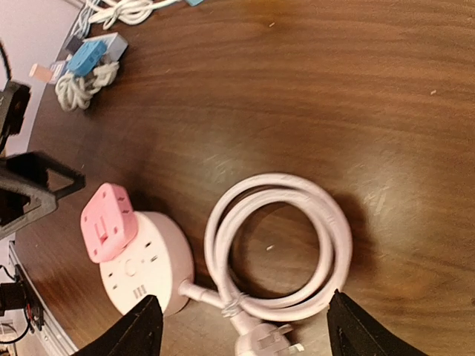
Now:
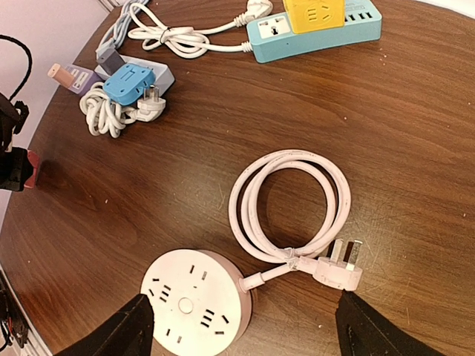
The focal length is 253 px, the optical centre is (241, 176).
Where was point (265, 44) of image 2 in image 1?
out of view
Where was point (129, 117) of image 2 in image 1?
[94, 88]
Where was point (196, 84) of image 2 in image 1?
[144, 41]
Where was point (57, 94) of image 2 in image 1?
[45, 93]
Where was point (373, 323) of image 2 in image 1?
on the gripper
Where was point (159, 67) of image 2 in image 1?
[111, 36]
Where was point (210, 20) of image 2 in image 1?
out of view
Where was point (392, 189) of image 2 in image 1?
[332, 77]
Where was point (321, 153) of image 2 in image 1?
[250, 61]
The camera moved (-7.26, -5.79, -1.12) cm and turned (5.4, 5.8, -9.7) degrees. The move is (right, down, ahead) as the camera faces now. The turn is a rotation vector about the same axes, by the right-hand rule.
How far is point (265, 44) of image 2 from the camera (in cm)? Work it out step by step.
Match in image 1: out of view, so can't triangulate
Depth by eye: about 25.1 cm
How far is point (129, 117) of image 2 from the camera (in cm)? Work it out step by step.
Match in image 1: (94, 88)
Lens distortion: too large to triangulate
Depth by eye: about 31.5 cm
